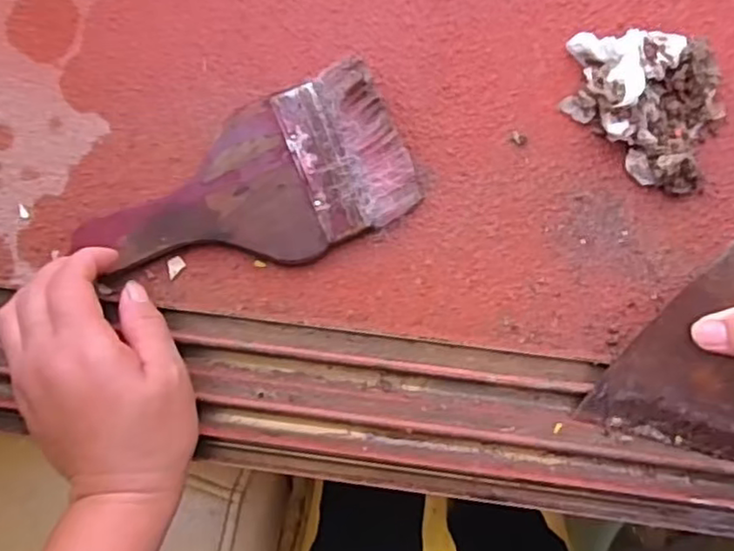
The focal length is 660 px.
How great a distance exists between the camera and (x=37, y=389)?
315 mm

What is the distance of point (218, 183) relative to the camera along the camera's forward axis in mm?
371

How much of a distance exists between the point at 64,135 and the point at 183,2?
0.105 metres

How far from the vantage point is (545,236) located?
0.374 meters

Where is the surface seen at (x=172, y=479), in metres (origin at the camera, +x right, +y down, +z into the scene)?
(-0.096, 0.101, 0.327)

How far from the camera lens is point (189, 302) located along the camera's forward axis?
1.268ft

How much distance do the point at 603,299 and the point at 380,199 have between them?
0.138 metres

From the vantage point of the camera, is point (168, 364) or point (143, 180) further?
point (143, 180)

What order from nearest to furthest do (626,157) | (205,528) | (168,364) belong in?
(168,364) → (626,157) → (205,528)

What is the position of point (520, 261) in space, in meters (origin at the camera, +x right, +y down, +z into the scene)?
(0.087, -0.008, 0.375)

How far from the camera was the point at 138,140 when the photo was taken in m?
0.387

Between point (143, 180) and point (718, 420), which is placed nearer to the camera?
point (718, 420)

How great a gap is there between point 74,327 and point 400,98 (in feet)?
0.694

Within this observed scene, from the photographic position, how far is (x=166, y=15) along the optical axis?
0.386 m

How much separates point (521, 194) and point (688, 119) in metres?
0.097

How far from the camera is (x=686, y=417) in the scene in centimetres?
34.7

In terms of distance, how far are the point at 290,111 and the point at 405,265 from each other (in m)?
0.108

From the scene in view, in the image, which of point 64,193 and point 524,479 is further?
point 64,193

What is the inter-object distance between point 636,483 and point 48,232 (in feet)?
1.178

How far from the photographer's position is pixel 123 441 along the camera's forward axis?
1.029 feet

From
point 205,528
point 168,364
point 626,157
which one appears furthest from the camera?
point 205,528

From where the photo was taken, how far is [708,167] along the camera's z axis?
36.9 cm

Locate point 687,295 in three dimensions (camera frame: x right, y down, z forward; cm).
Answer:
(15.6, 1.0, 32.2)
